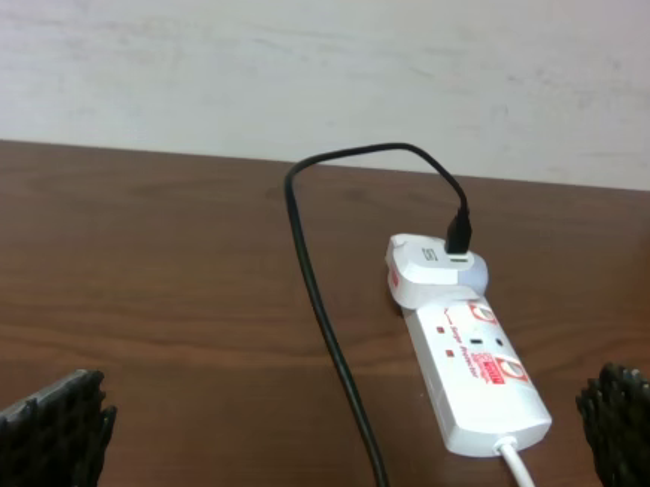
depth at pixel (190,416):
28.2 cm
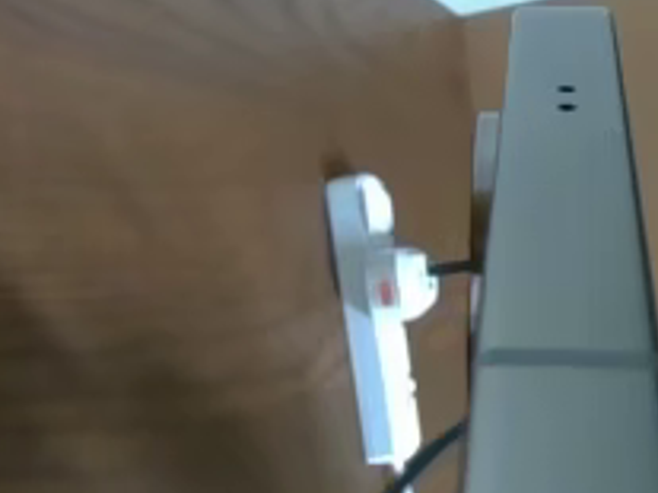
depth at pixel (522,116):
12.3 cm
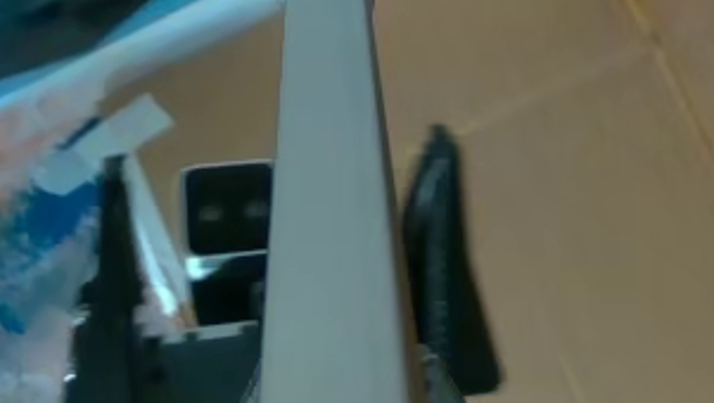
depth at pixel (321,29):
11.2 cm
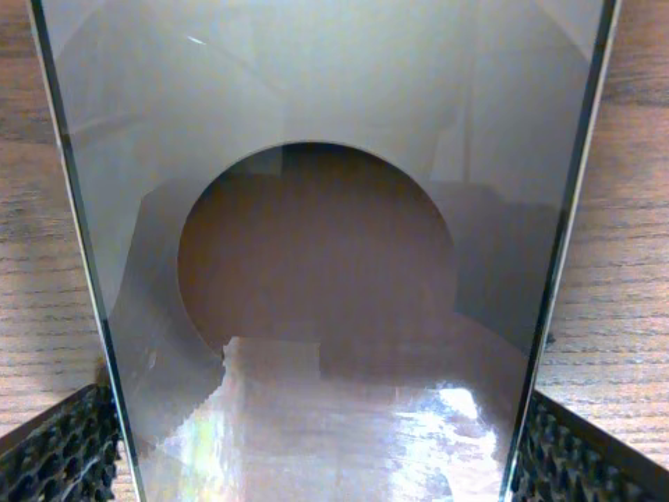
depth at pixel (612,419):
9.6 cm
